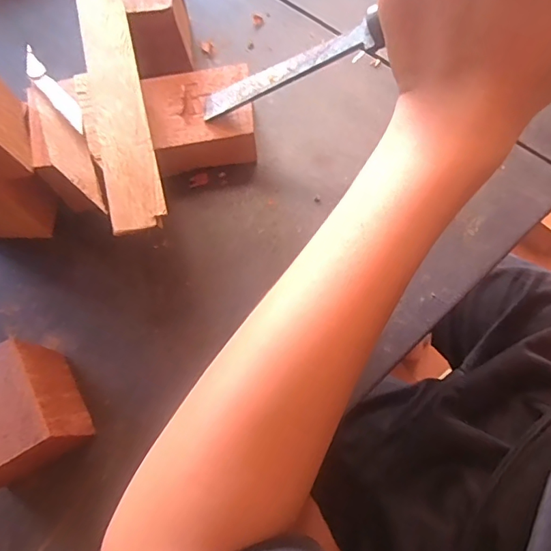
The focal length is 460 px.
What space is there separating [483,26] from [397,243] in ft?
0.298

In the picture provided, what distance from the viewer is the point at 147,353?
27.2 centimetres

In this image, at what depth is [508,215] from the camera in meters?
0.297

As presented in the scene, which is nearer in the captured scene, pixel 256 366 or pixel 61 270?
pixel 256 366

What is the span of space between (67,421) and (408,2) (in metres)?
0.251

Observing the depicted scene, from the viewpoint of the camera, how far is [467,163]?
0.192 meters

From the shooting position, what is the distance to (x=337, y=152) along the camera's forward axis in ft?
1.037

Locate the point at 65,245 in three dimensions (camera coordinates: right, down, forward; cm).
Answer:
(-13.5, -1.9, 30.0)

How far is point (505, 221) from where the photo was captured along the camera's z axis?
294 mm

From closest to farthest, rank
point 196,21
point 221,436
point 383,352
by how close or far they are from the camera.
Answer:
point 221,436 → point 383,352 → point 196,21

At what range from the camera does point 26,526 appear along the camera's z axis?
24.6cm

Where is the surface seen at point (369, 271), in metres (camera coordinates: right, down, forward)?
(0.039, -0.002, 0.188)

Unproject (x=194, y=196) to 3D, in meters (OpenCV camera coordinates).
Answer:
(-0.054, -0.053, 0.307)

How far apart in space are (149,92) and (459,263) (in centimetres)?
22.8

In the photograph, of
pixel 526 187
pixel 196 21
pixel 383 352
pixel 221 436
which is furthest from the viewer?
pixel 196 21

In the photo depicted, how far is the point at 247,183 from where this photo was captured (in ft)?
1.019

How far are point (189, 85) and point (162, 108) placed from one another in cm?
2.4

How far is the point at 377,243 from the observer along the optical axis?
190 millimetres

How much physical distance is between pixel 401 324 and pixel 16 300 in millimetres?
238

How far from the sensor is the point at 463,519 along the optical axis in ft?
1.173

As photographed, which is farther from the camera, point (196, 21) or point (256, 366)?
point (196, 21)

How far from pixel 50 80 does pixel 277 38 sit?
0.169 metres

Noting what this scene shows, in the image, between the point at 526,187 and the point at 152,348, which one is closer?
the point at 152,348
